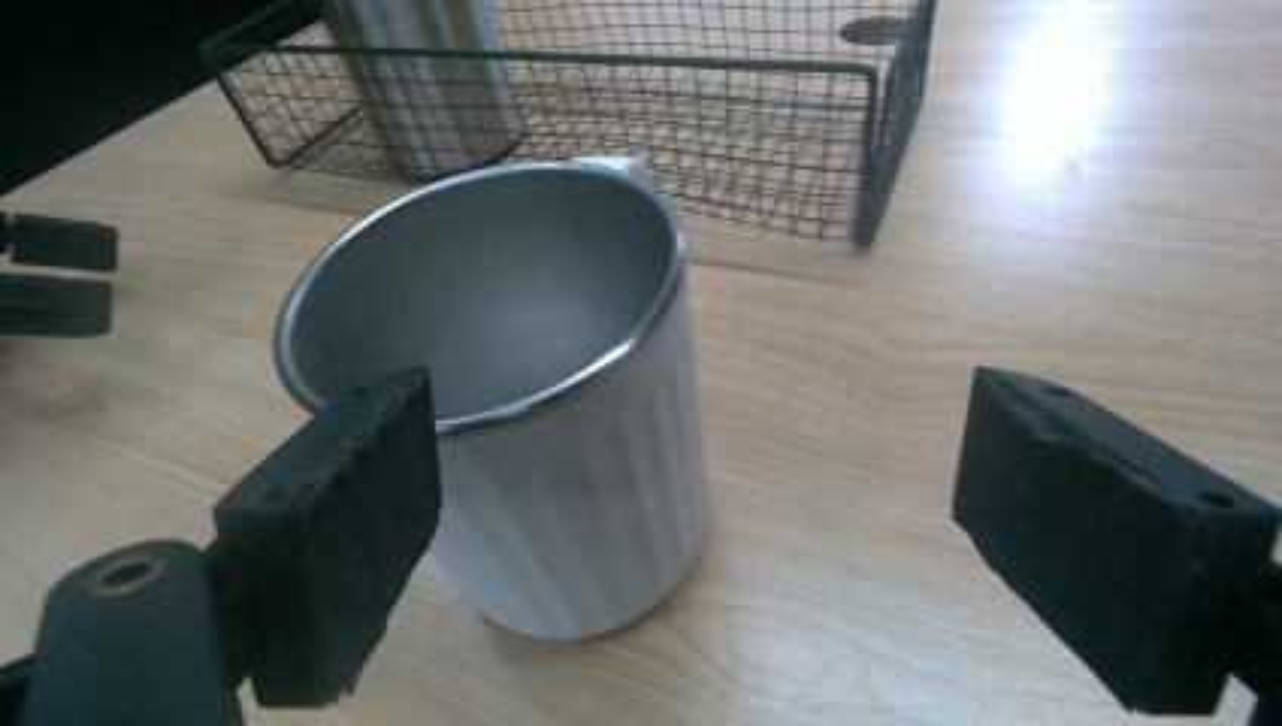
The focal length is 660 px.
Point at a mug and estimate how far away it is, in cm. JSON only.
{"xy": [521, 409], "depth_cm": 10.8}
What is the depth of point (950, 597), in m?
0.177
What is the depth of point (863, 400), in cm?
22.8
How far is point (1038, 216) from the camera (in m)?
0.279
